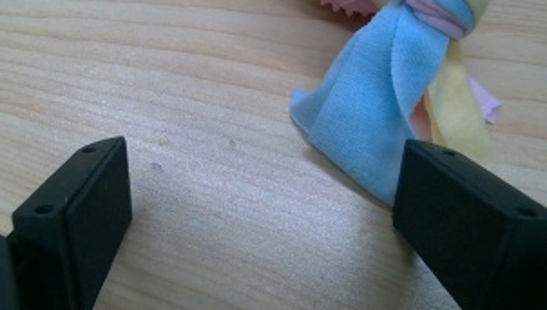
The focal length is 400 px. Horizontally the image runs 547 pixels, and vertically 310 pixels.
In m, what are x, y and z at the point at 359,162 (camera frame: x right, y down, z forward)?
(0.022, 0.002, 0.105)

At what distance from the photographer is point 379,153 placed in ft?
0.34

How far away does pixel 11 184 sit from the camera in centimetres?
10.1

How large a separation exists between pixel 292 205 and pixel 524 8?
0.12 metres

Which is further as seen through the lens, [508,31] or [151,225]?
[508,31]

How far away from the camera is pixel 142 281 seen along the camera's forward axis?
0.305ft

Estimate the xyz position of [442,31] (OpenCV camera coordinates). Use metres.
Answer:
(0.041, -0.030, 0.099)

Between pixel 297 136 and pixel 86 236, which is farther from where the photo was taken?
pixel 297 136

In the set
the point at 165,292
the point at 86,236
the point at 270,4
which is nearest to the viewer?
the point at 86,236

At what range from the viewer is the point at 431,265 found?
82 mm

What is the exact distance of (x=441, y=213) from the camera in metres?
0.08

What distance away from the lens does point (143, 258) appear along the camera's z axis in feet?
0.31

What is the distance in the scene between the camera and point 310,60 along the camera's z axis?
0.427ft

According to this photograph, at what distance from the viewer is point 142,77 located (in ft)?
0.40

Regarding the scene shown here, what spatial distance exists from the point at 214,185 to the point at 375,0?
6.6cm

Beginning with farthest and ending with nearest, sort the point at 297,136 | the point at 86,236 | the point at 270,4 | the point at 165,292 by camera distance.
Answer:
1. the point at 270,4
2. the point at 297,136
3. the point at 165,292
4. the point at 86,236

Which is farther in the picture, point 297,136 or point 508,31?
point 508,31

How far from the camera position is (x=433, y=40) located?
0.326 ft

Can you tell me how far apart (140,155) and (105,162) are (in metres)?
0.04

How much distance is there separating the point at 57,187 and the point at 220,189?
0.161 ft

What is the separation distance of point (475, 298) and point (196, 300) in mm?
58

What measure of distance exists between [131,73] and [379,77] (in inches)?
2.93

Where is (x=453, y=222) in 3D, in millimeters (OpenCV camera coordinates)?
(32, 12, 75)
